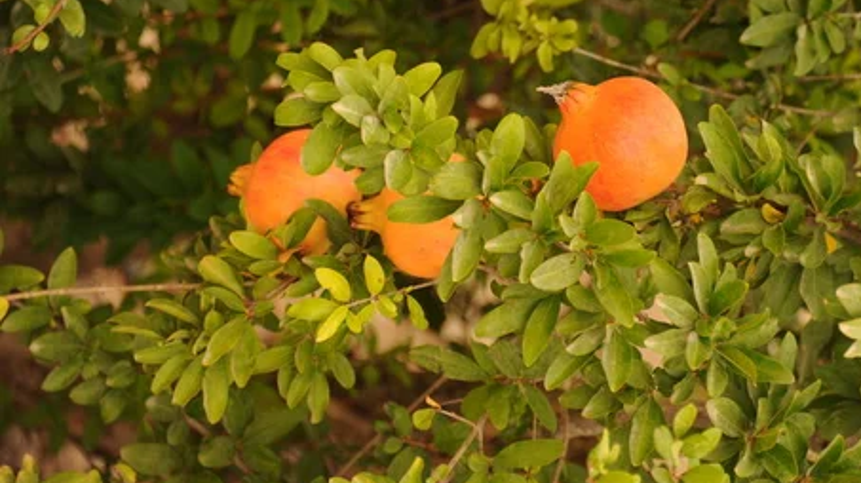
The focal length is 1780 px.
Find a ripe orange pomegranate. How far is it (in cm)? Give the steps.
Pixel: (622, 137)
Opposite edges: (569, 84), (668, 187)
Apparent size = sqrt((668 - 569)^2 + (187 - 84)^2) = 143 px
True size: about 7.2 cm
Depth = focal length * true size / apparent size = 1780 * 7.2 / 143 = 89.6 cm
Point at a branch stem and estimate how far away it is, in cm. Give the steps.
Pixel: (650, 73)
Opposite edges: (573, 52), (738, 97)
Apparent size = sqrt((738 - 573)^2 + (97 - 52)^2) = 171 px
True size: about 10.2 cm
Depth = focal length * true size / apparent size = 1780 * 10.2 / 171 = 106.2 cm
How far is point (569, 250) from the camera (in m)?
0.83
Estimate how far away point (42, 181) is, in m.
1.22
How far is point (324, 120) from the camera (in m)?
0.82
